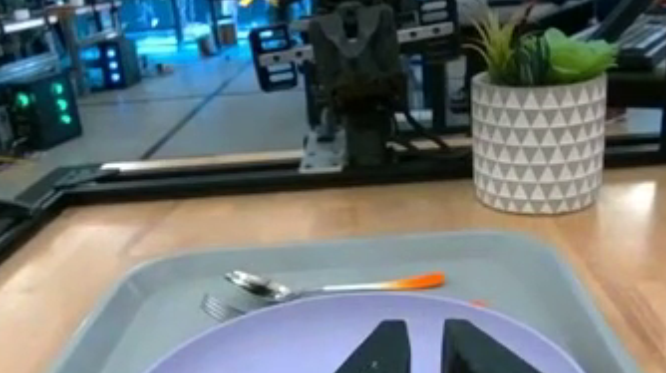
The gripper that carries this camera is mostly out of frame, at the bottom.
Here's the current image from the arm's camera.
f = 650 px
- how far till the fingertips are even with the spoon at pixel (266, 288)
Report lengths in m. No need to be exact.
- 0.36 meters forward.
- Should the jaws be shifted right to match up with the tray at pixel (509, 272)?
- Yes
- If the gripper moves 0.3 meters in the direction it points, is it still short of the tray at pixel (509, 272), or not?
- Yes
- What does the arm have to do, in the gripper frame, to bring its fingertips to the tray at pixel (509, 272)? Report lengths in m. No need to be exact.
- 0.10 meters right, 0.15 meters down, 0.39 meters forward.
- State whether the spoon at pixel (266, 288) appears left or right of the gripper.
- Left.
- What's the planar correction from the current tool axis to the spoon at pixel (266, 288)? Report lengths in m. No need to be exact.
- 0.09 meters left, 0.15 meters down.
